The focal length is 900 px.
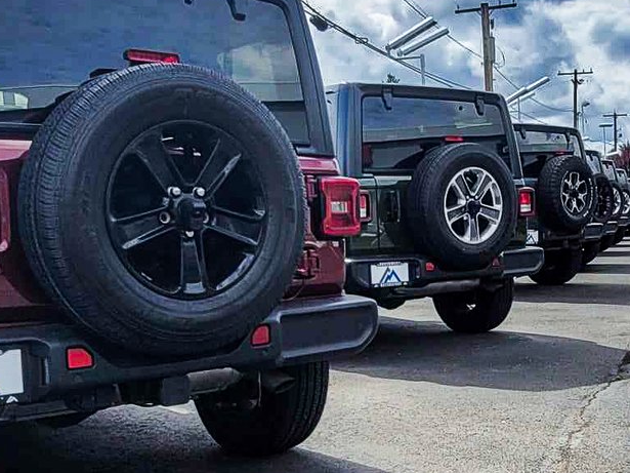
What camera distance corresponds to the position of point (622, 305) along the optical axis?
9.58 metres

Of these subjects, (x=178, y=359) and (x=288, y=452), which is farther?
(x=288, y=452)

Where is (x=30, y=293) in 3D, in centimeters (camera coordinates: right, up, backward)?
(-86, -17, -263)

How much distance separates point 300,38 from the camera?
3693 mm

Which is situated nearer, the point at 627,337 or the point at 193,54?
the point at 193,54

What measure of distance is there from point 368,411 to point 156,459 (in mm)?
1305

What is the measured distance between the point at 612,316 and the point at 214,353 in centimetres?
648

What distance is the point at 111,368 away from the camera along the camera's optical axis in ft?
8.77

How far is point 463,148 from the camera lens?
21.3 feet

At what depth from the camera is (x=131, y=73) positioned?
8.81 ft

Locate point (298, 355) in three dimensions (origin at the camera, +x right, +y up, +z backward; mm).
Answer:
(-59, -424, -3189)

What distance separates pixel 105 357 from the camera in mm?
2664

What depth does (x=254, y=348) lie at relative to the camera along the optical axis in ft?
10.0

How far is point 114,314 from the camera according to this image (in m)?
2.53

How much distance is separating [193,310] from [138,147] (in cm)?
51

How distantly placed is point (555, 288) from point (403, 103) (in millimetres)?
5444

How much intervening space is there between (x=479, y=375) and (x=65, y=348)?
3.70 meters

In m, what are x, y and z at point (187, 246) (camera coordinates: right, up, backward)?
(-0.39, -0.03, -2.74)

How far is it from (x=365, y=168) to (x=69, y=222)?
4.48 metres

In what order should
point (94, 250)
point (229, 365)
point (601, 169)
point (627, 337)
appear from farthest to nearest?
point (601, 169) → point (627, 337) → point (229, 365) → point (94, 250)

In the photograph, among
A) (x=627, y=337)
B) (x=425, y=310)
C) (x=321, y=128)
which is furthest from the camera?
(x=425, y=310)

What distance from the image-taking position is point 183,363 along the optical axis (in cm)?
288

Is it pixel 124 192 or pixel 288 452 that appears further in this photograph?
pixel 288 452
